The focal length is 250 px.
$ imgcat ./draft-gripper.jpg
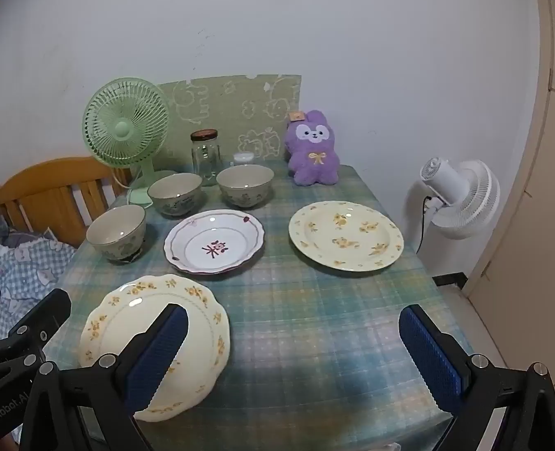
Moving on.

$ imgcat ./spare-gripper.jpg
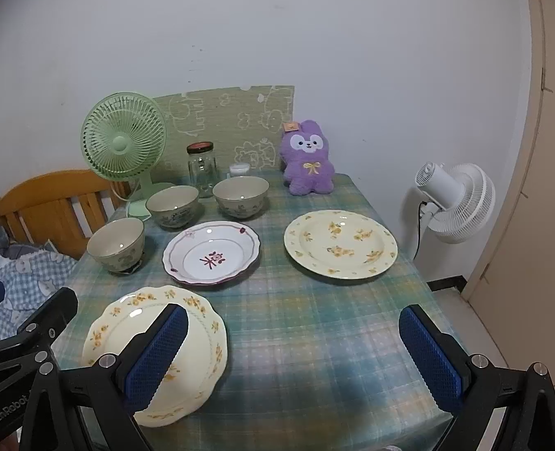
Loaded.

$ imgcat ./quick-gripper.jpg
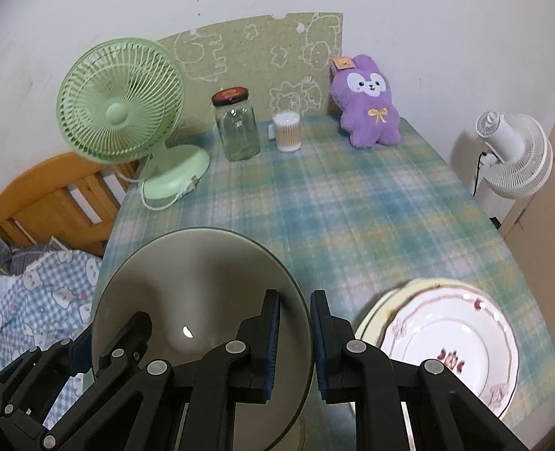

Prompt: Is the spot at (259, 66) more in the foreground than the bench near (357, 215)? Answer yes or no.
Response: no

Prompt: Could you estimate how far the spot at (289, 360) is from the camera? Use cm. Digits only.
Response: 9.8

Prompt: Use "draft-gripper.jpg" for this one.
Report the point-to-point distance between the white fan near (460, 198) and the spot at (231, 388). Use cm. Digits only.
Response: 78.5

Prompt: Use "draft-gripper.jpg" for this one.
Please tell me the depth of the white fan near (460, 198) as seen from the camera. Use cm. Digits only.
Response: 63.6

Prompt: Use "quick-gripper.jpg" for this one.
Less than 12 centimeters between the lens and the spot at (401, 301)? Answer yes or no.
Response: no

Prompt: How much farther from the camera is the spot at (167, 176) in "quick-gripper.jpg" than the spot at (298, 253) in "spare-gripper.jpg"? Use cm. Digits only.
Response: 6.6

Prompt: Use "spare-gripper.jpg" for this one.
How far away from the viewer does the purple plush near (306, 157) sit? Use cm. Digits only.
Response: 64.4

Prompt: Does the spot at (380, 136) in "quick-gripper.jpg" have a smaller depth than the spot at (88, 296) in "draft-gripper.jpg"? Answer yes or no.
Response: no

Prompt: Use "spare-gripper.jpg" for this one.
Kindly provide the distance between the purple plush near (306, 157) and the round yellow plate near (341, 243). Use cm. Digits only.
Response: 27.5

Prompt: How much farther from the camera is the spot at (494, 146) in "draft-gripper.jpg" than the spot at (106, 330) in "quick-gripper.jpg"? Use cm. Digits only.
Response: 62.6

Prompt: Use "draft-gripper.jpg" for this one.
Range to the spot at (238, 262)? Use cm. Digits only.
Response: 37.5

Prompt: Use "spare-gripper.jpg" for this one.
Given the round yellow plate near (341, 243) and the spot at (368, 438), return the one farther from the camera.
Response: round yellow plate near (341, 243)

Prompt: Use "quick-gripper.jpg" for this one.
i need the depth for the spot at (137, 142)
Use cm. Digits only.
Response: 34.4

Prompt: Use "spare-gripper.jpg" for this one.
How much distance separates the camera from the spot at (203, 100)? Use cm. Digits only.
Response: 65.1

